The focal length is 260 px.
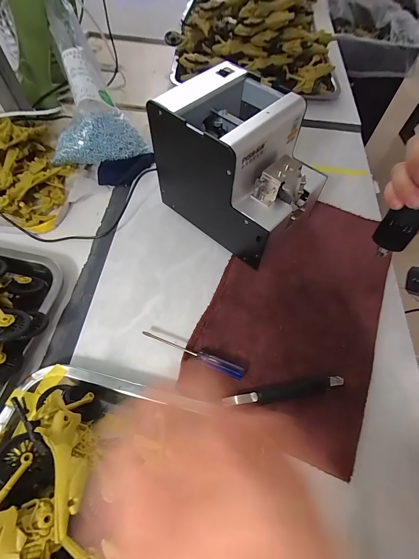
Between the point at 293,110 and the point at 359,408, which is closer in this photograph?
the point at 359,408

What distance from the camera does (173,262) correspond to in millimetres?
365

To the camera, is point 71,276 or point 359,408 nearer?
point 359,408

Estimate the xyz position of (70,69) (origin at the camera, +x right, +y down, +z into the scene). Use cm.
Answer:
(-19.4, -28.7, 39.4)

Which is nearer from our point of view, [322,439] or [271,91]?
[322,439]

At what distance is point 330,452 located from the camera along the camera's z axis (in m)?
0.247

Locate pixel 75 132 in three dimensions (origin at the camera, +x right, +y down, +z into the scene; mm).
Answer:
(-192, -205, 397)

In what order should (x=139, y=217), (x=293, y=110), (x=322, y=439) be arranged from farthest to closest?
(x=139, y=217)
(x=293, y=110)
(x=322, y=439)

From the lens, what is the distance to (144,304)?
327 millimetres

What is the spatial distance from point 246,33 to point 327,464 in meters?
0.696

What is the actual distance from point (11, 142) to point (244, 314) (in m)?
0.396

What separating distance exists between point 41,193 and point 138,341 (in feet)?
0.878

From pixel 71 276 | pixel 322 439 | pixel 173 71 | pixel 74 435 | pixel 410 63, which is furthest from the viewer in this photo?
pixel 410 63

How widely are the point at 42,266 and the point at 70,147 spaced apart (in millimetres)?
186

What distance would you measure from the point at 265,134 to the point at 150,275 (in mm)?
208

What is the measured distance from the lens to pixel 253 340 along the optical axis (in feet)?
1.000

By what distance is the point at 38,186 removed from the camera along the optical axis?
0.394m

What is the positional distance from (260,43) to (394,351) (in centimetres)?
59.5

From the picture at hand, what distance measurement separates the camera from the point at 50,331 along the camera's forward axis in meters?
0.309

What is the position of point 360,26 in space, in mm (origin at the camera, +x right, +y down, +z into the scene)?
(702, -1163, 1325)

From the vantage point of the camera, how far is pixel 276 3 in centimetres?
51.1

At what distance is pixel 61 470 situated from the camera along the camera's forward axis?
18.3cm

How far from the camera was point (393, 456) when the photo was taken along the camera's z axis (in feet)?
0.881
